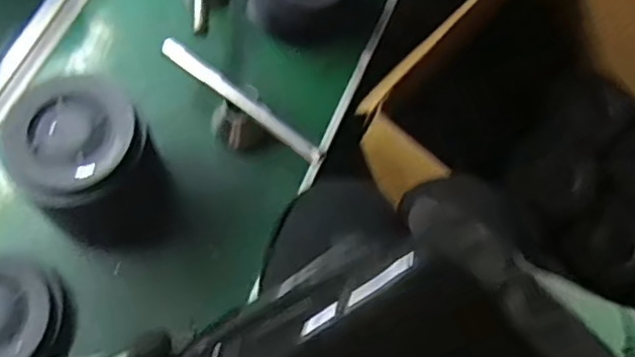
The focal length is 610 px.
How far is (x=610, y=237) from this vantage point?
33.73 inches

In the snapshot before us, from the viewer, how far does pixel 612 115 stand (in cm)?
86.3

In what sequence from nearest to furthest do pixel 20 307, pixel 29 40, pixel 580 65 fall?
pixel 20 307 < pixel 29 40 < pixel 580 65

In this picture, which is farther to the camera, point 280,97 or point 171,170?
point 280,97

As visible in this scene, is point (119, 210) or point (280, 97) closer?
point (119, 210)

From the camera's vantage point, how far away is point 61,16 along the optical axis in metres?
0.69

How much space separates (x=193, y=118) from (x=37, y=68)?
0.652 feet

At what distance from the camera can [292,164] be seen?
2.211 feet

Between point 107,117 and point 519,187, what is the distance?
21.11 inches

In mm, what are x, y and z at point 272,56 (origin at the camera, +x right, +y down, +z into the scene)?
(-55, -145, 711)

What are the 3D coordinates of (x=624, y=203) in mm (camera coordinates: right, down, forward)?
(414, 32, 870)

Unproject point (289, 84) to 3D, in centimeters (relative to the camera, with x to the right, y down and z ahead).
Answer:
(-3.4, -11.2, 70.9)

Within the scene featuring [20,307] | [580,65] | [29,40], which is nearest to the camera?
[20,307]

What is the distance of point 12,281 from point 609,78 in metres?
0.79

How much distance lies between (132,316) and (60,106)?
0.23m

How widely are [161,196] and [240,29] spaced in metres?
0.22

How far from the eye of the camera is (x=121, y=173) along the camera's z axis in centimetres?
51.8

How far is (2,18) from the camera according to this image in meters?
0.72

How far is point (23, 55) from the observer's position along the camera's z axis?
65.3 cm

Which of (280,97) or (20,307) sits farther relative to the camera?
(280,97)

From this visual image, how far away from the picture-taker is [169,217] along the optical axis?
62.1 centimetres

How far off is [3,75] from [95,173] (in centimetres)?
24.5

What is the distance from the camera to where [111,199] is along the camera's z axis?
604mm
